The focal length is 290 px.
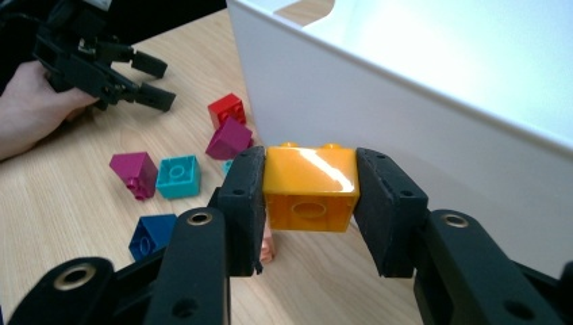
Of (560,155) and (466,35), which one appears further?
(466,35)

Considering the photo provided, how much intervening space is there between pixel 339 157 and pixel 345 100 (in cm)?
4.9

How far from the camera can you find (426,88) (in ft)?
0.347

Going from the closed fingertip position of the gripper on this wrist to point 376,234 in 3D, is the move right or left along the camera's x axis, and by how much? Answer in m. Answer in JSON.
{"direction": "right", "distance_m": 0.017}

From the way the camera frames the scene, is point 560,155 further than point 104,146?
No

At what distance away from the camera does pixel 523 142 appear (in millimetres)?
90

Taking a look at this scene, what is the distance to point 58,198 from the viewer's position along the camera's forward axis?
0.908 feet

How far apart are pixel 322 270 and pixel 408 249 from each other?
0.147m

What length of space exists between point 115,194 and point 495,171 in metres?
0.291

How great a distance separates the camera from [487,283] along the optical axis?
0.052 meters

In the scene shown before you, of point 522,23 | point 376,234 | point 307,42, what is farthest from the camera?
point 522,23

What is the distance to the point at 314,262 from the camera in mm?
217

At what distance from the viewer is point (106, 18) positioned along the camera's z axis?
0.936 ft

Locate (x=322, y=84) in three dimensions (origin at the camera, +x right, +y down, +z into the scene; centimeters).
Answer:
(1.9, -4.1, 15.4)

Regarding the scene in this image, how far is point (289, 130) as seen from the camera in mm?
221

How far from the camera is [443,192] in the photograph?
0.424 feet

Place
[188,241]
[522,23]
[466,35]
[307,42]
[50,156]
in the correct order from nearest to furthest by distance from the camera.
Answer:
[188,241]
[307,42]
[522,23]
[466,35]
[50,156]

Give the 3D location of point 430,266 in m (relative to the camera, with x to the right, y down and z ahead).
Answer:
(0.035, 0.025, 0.070)

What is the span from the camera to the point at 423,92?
0.353 ft

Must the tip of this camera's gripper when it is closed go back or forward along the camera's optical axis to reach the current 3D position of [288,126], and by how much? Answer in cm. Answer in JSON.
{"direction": "forward", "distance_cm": 10.6}

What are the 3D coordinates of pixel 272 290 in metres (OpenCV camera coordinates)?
(-0.010, 0.090, 0.206)

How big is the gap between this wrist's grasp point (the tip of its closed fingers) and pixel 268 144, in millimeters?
167

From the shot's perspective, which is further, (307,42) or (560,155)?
(307,42)

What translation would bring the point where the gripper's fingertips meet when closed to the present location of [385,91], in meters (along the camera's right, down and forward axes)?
(0.033, -0.036, 0.009)

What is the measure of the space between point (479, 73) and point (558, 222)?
7.92 inches

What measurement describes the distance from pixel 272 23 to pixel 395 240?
13.0 cm

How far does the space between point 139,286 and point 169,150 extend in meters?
0.260
